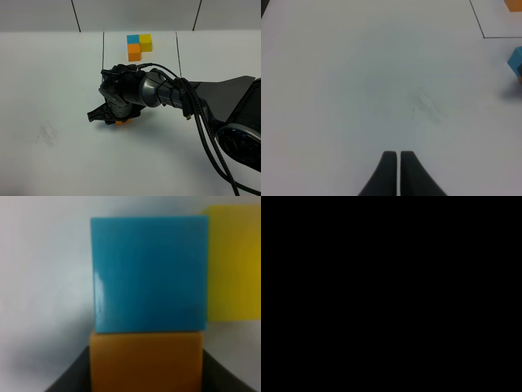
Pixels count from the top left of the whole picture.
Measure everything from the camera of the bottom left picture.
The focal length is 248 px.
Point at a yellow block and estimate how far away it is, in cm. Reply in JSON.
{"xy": [234, 261], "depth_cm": 10.1}
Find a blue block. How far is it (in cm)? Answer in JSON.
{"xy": [148, 273], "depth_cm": 9.1}
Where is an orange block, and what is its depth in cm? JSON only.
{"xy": [146, 367], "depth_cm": 9.7}
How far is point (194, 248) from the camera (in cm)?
9.1
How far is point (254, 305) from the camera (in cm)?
10.3
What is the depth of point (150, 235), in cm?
8.9
